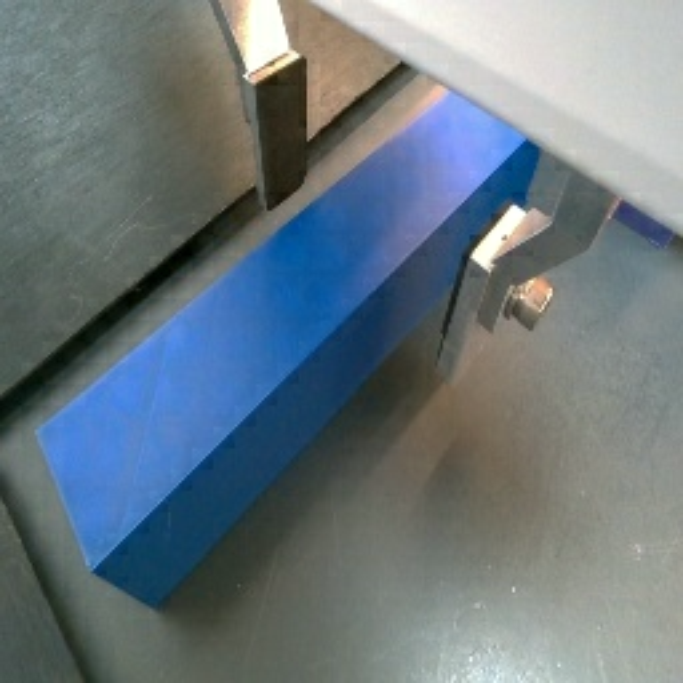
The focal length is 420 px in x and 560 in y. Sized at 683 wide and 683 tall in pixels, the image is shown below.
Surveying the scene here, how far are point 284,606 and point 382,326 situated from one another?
7.4 centimetres

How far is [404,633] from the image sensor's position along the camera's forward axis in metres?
0.120

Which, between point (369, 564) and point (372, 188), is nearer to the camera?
point (369, 564)

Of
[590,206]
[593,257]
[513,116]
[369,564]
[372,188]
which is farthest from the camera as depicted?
[593,257]

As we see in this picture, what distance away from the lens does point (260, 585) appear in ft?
0.418

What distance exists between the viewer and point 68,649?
0.113 metres

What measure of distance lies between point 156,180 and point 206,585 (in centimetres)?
12.3

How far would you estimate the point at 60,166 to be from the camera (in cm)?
15.9

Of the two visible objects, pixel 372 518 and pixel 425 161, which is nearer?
pixel 372 518

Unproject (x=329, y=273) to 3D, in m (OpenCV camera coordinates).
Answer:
(-0.001, -0.017, 0.132)

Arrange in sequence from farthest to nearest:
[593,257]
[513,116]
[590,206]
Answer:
1. [593,257]
2. [590,206]
3. [513,116]

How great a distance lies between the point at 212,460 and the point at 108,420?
1.19 inches

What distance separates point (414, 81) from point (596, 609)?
0.720ft

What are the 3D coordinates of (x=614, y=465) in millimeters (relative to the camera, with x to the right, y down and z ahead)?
(95, 31, 140)

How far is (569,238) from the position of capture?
9.5 cm

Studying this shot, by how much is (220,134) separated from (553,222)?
147 millimetres

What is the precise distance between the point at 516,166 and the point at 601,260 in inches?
2.10

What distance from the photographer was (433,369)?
0.523 ft

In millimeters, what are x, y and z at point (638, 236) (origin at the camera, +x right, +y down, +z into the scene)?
(138, -37, 186)

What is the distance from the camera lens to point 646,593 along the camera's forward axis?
4.83 inches

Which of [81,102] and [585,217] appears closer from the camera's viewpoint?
[585,217]

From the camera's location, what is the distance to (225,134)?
0.623 ft

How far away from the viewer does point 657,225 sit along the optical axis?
18.0 cm
